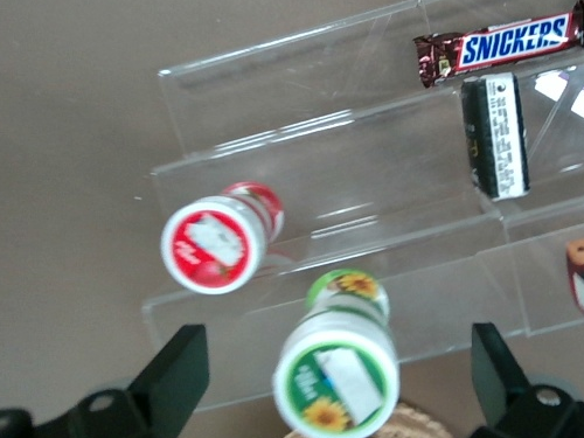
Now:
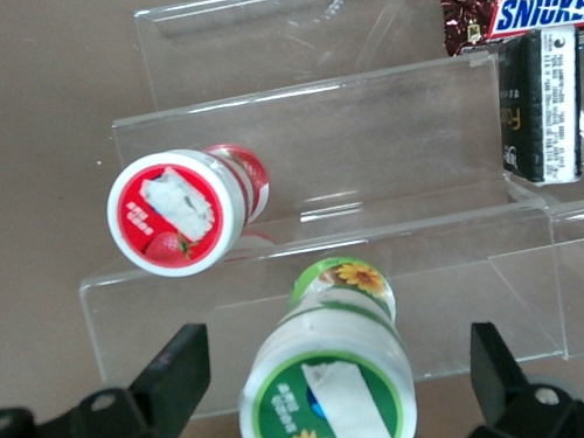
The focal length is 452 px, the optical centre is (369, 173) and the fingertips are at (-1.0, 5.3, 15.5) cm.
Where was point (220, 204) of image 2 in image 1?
[247, 237]
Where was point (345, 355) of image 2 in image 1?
[344, 343]
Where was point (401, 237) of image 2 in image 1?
[388, 250]
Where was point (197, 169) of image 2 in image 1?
[227, 212]
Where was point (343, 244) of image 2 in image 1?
[345, 258]
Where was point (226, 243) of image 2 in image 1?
[254, 265]
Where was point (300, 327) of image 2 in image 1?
[313, 326]
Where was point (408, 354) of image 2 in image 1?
[396, 340]
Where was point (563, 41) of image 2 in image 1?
[504, 86]
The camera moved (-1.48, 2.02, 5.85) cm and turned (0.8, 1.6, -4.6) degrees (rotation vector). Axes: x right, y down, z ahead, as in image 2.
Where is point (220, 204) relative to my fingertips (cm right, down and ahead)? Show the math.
Match in image 1: (247, 237)
Lens distortion: small
With the camera's turn undone = (247, 237) rotated by (-0.8, -1.6, 4.6) degrees = (228, 233)
Shift in y = 233 - 204 = 29 px
Pixels from centre = 233 - 173 = 60 px
Depth = (focal length * move down - pixels from centre * move ahead) / shift = (452 * 2.02 - 60 * 5.85) / 29 = (913.04 - 351) / 29 = 562.04 / 29 = 19.4 cm
Right of the camera = (x - centre x) * depth / focal length = (220 - 369) * 19.4 / 452 = -6.4 cm
Down from the camera = (y - centre y) * depth / focal length = (204 - 173) * 19.4 / 452 = 1.3 cm
Offset = (right, down, depth) - fingertips = (-6.4, 1.3, 19.4) - (-1.0, 5.3, 15.5) = (-5.4, -4.0, 3.9) cm
Would closing now pinch that exact spot? no
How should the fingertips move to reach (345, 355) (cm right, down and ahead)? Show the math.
Match in image 1: (344, 343)
Lens distortion: small
With the camera's turn undone = (344, 343) rotated by (-0.8, -1.6, 4.6) degrees = (317, 348)
Shift in x = 317 - 345 = -28 px
Pixels from centre = 317 - 369 = -52 px
Depth = (focal length * move right - pixels from centre * move ahead) / shift = (452 * (-1.48) - (-52) * 5.85) / (-28) = (-668.96 - (-304.2)) / (-28) = -364.76 / (-28) = 13.0 cm
Right of the camera = (x - centre x) * depth / focal length = (345 - 369) * 13.0 / 452 = -0.7 cm
Down from the camera = (y - centre y) * depth / focal length = (355 - 173) * 13.0 / 452 = 5.2 cm
Offset = (right, down, depth) - fingertips = (-0.7, 5.2, 13.0) - (-1.0, 5.3, 15.5) = (0.3, -0.1, -2.5) cm
Would closing now pinch that exact spot? yes
